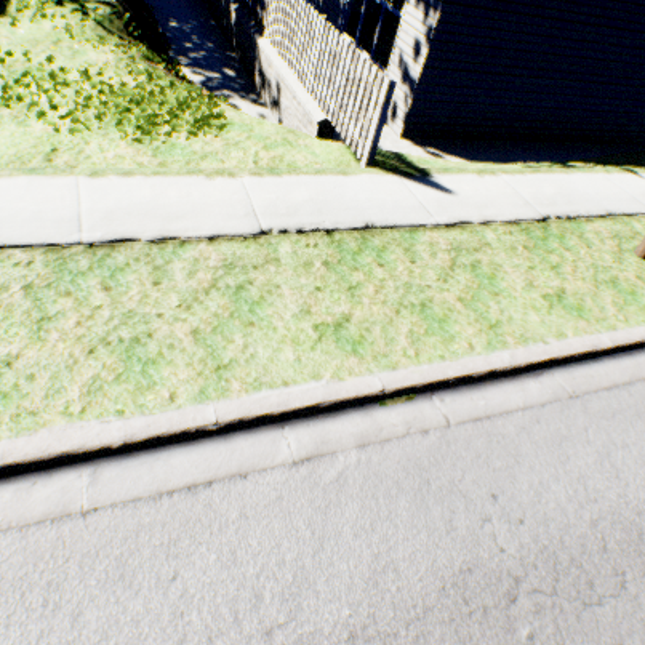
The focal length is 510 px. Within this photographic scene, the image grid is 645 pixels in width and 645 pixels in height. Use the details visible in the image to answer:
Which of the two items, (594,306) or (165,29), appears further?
(165,29)

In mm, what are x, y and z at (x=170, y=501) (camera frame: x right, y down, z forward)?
(-962, 1108, 3418)

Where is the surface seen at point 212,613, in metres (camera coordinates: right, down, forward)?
(-0.61, 1.58, 3.06)

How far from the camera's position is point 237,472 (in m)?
3.64

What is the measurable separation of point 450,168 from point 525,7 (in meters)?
4.60

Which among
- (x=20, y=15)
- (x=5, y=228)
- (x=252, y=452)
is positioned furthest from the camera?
(x=20, y=15)

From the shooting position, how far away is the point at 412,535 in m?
3.60

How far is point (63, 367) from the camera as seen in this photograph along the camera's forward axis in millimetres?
3769

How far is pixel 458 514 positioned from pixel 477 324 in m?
1.92

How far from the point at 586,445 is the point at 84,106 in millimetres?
7055

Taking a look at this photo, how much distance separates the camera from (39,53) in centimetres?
765

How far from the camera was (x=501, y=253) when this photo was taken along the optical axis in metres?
6.01

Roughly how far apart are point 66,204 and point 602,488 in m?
5.41

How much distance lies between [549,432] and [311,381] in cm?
206

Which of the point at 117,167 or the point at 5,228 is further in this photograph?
the point at 117,167

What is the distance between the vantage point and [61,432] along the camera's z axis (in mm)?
3442

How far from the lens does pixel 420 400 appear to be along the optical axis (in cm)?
439

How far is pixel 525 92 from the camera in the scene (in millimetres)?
10615

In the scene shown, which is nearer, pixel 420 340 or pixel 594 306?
pixel 420 340

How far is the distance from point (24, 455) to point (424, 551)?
260 centimetres

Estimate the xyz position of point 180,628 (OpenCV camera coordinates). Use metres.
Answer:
(-0.76, 1.61, 2.98)

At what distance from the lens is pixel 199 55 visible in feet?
37.7

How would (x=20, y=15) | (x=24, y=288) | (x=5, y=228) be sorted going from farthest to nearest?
1. (x=20, y=15)
2. (x=5, y=228)
3. (x=24, y=288)
